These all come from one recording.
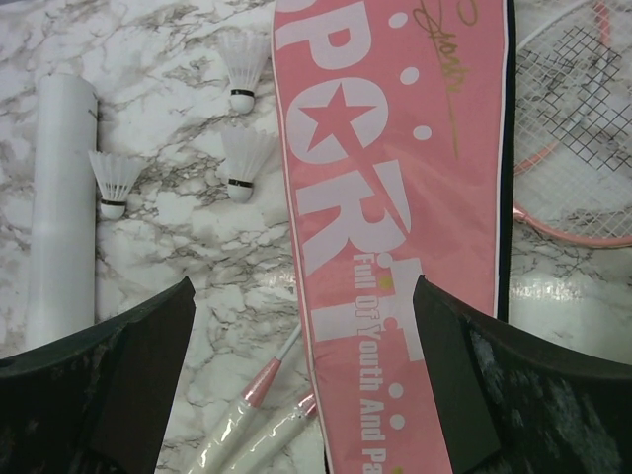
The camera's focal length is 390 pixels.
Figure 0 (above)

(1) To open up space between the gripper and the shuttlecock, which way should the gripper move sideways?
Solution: right
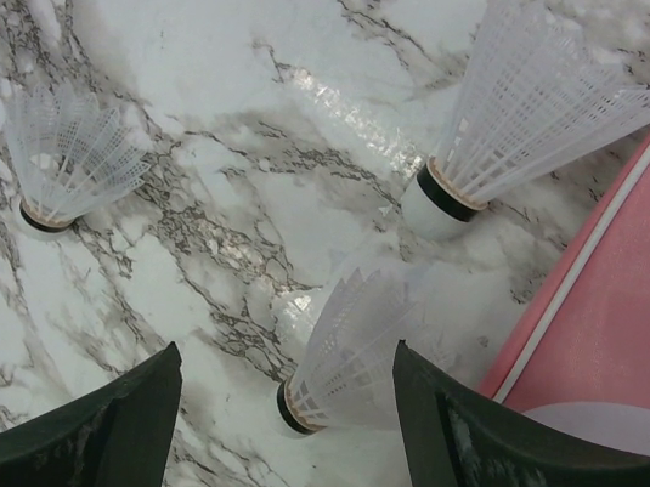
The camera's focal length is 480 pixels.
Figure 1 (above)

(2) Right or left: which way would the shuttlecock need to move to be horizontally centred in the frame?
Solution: right
